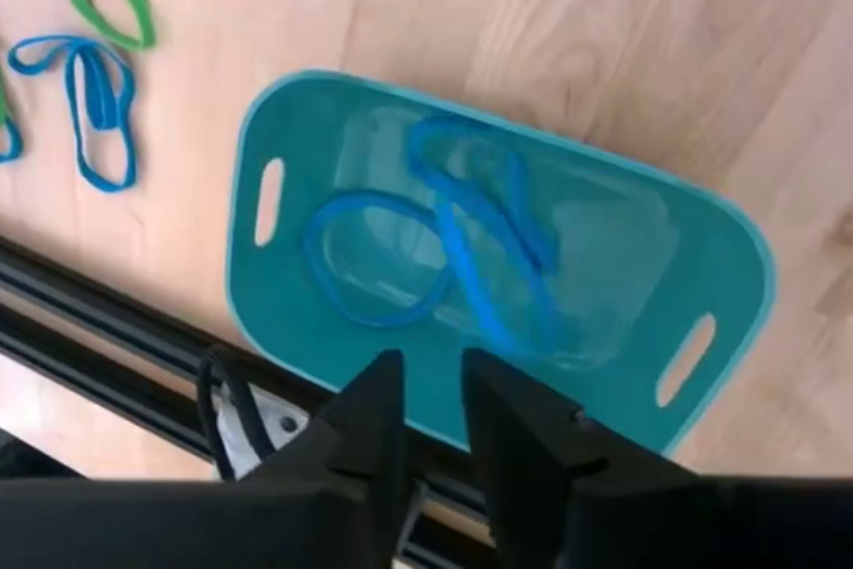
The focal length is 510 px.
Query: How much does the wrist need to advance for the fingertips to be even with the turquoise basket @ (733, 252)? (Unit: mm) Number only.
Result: 31
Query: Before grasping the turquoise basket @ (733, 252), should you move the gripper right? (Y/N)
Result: Y
